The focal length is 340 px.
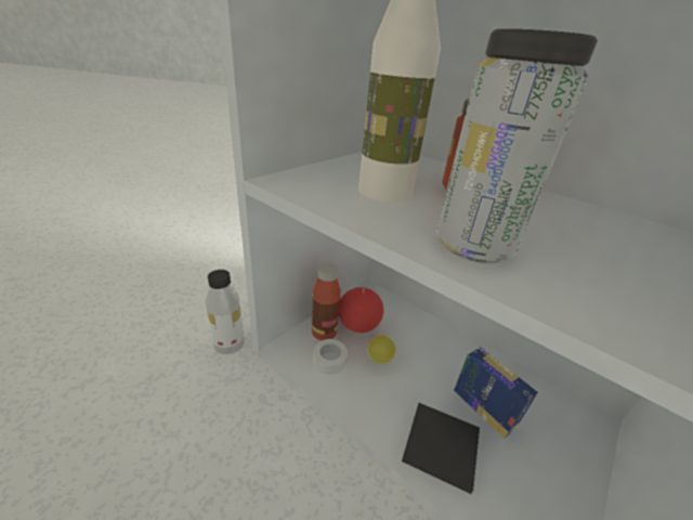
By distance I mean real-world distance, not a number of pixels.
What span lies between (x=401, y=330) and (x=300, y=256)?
0.22 meters

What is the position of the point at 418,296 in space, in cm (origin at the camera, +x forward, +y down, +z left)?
(62.2, 6.7, -13.2)

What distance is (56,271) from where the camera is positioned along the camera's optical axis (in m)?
0.66

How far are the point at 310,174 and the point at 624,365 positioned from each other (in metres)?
0.33

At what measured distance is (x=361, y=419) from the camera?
435 millimetres

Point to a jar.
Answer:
(511, 139)

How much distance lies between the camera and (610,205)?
1.263 ft

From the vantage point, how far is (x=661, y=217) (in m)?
0.36

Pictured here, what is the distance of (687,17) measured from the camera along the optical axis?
300 mm

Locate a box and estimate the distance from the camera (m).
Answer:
(494, 391), 0.421 m

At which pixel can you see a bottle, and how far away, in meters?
(326, 302), 0.501 meters

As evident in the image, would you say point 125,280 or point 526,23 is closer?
point 526,23

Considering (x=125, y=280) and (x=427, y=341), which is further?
(x=125, y=280)

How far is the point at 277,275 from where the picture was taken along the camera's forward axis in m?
0.48

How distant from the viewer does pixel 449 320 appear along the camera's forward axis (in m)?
0.59

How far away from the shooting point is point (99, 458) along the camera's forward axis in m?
0.39

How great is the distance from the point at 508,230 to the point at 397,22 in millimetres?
191

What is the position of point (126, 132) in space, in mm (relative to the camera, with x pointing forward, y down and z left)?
(1529, -573, 993)

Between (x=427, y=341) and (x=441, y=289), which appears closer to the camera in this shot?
(x=441, y=289)

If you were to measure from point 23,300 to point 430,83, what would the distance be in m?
0.73
